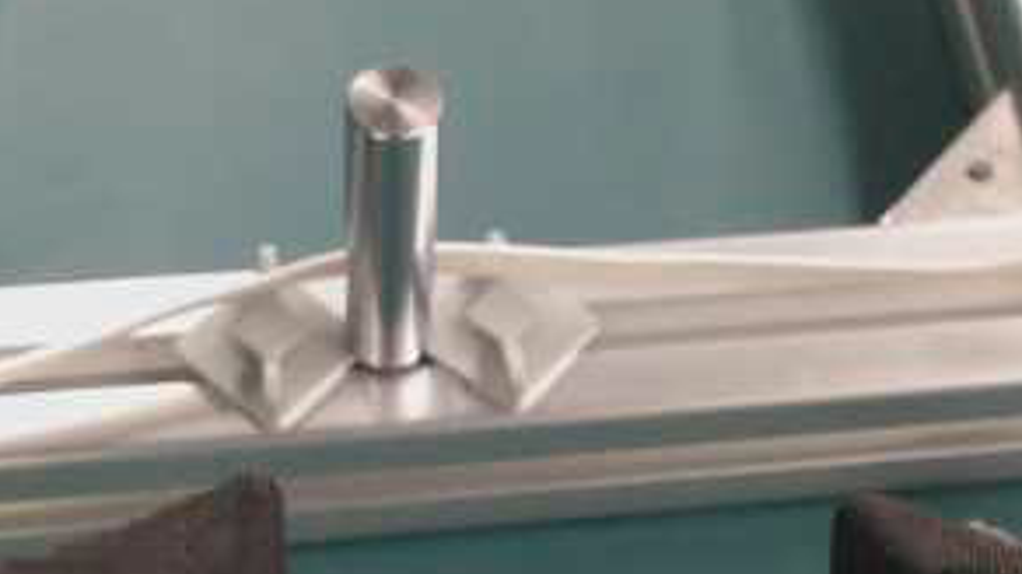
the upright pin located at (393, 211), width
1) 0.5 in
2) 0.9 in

1

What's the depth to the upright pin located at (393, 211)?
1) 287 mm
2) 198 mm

1

